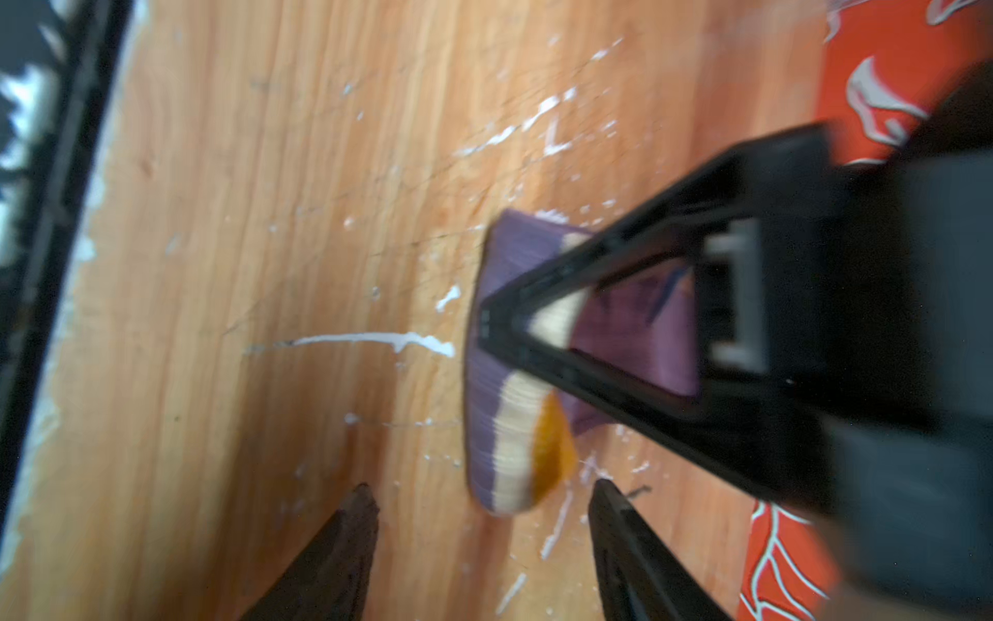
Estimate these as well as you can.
Measured along the approach axis, the fingertips are short of the purple sock near x=486, y=414 by 2.4 cm.
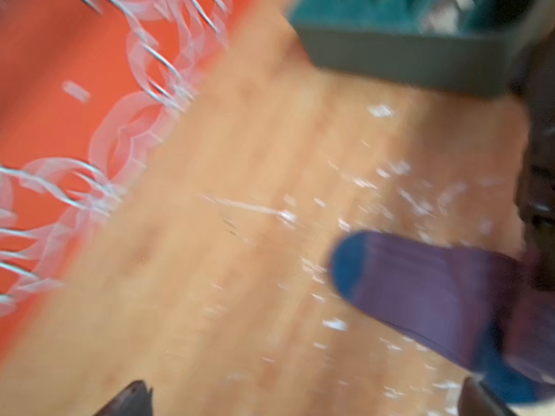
Measured along the approach axis, the fingertips are short of the sock near x=428, y=295 by 15.8 cm.
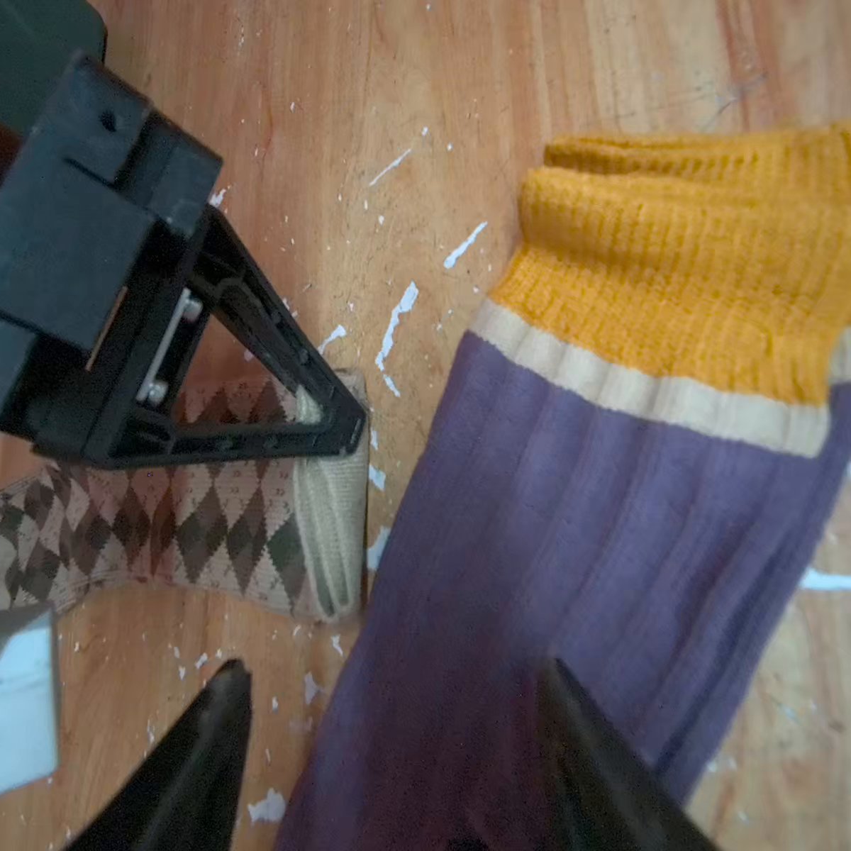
Measured along the approach axis, the fingertips are short of the ribbed purple sock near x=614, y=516 by 3.3 cm.
